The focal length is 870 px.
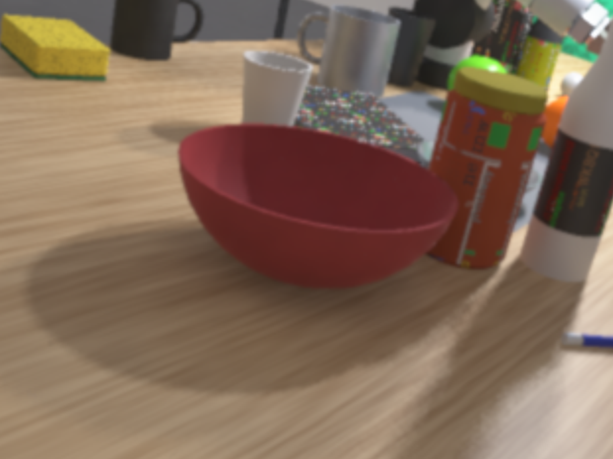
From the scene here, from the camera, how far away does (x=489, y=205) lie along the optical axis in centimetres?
64.0

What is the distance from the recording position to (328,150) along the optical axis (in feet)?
2.270

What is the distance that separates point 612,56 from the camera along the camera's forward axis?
24.77 inches

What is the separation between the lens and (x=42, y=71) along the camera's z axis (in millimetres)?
898

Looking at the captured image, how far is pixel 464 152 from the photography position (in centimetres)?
63.1

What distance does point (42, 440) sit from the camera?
408 millimetres

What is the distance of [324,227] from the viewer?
51.5cm

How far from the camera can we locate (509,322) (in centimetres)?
59.8

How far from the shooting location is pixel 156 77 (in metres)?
0.994
